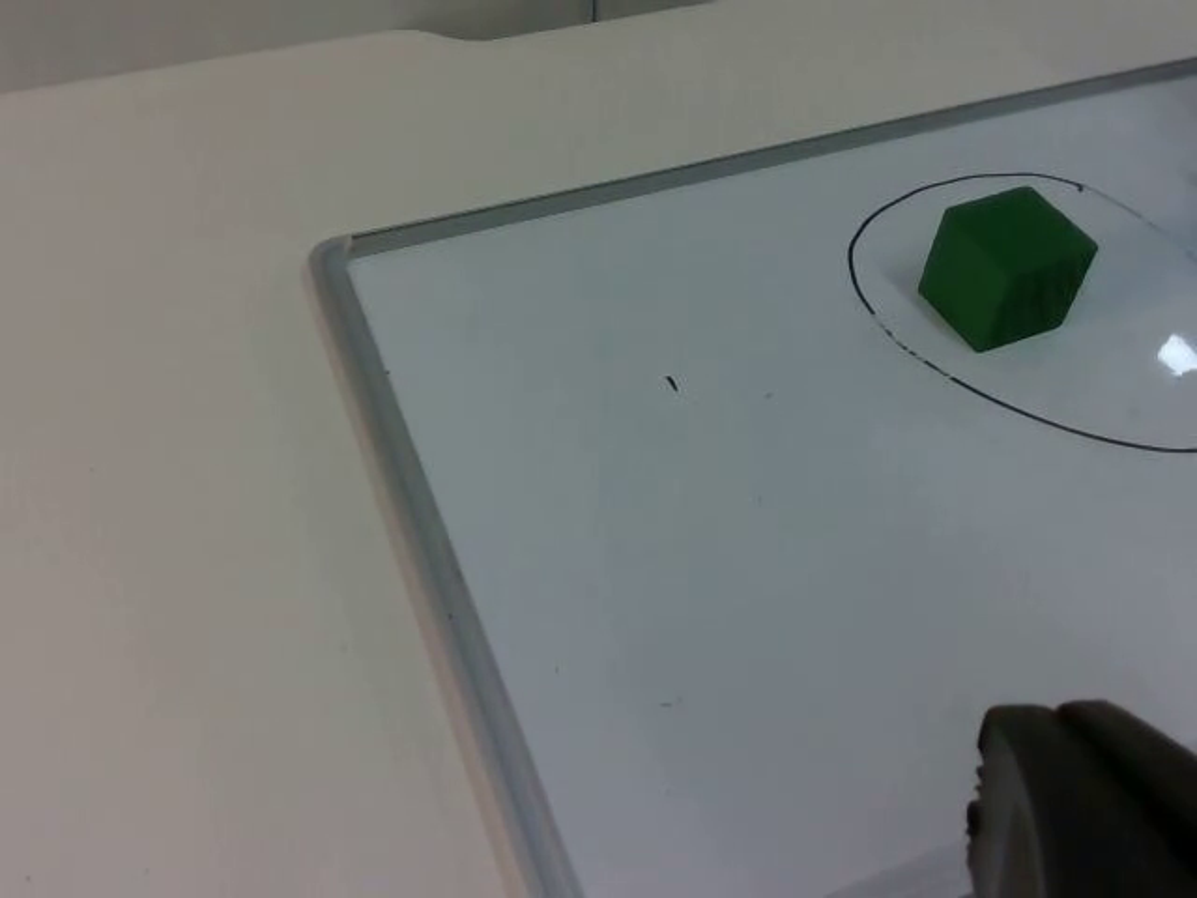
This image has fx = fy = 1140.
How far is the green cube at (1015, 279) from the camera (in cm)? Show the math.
Real size ≈ 7.9 cm
Opposite edges: (942, 215), (1063, 321)
Apparent size = √((1063 − 942)² + (321 − 215)²) = 161 px
Depth = focal length × real size ÷ apparent size = 1140 × 7.9 ÷ 161 = 55.9 cm
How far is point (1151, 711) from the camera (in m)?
0.425
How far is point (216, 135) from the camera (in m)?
0.638
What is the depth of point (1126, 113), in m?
0.676
